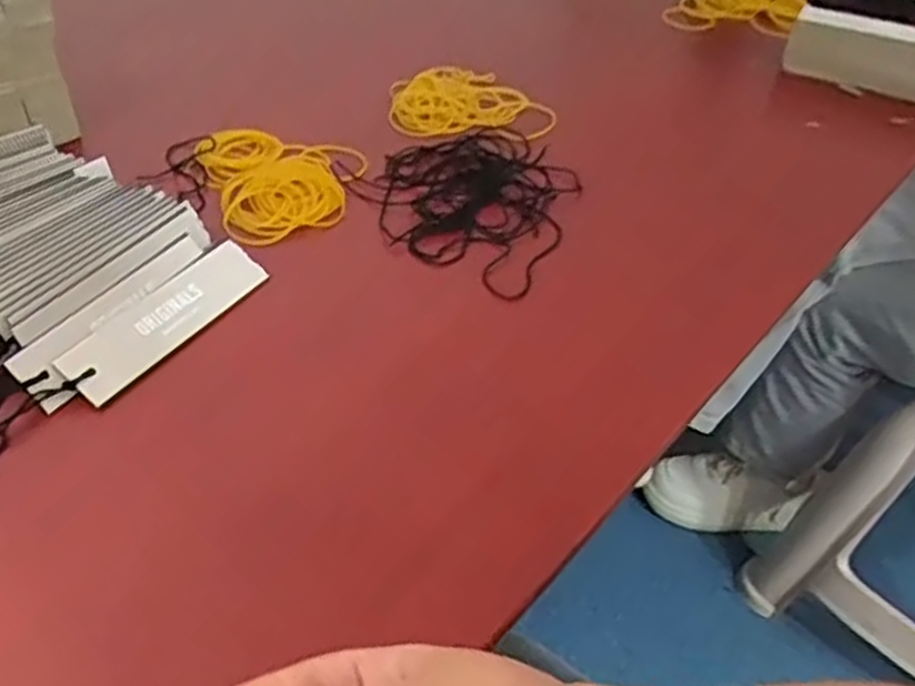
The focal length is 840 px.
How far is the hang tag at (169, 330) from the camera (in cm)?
44.1
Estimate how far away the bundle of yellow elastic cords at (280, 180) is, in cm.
55.0
